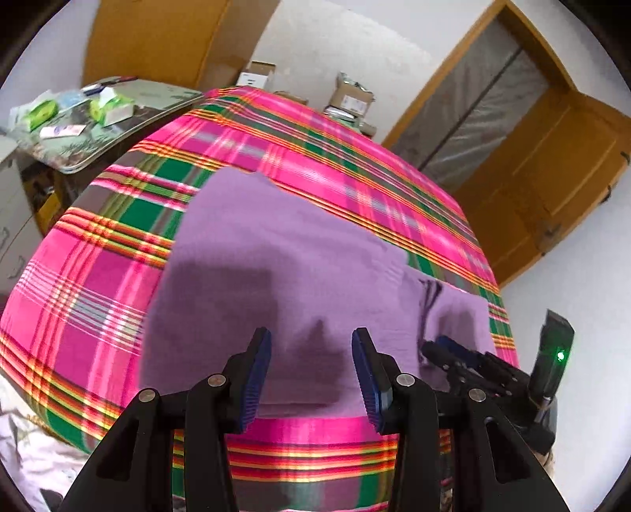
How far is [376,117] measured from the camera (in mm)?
1204

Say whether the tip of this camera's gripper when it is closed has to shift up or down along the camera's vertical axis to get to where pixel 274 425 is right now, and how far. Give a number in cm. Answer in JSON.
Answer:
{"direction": "down", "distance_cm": 7.5}

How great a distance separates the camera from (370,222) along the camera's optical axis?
0.35m

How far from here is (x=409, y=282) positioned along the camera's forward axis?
0.901 ft

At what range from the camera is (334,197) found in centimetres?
34.0

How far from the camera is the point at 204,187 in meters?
0.19

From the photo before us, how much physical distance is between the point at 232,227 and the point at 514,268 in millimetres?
1362

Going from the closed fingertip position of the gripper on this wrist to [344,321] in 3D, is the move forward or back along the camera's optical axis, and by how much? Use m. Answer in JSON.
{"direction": "forward", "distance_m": 0.062}

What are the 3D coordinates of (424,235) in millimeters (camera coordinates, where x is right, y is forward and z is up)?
(204, 417, 67)

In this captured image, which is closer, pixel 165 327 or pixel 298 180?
pixel 165 327

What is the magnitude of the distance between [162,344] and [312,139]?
1.451ft

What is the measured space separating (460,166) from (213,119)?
6.413 feet

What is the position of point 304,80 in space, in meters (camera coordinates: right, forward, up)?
(-0.055, 1.079, 1.090)

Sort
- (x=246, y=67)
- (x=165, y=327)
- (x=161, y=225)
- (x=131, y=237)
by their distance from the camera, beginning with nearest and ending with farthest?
(x=165, y=327)
(x=131, y=237)
(x=161, y=225)
(x=246, y=67)

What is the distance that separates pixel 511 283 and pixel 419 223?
3.449 feet

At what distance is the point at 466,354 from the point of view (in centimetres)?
22.2

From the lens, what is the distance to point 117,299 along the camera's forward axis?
5.51 inches

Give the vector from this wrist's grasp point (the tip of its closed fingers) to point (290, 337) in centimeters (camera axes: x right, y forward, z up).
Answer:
(-1.7, 3.7, -1.2)

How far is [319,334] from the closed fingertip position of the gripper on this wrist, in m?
0.05

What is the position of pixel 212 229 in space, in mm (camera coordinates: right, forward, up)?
(-81, 180, 34)

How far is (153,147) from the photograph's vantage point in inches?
9.22

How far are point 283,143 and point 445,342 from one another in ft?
1.25

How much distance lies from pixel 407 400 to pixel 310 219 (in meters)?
0.20

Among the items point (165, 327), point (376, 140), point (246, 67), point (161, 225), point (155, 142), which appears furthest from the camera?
point (376, 140)

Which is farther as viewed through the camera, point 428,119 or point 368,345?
point 428,119

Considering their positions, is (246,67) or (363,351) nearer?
(363,351)

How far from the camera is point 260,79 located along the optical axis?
99.5 cm
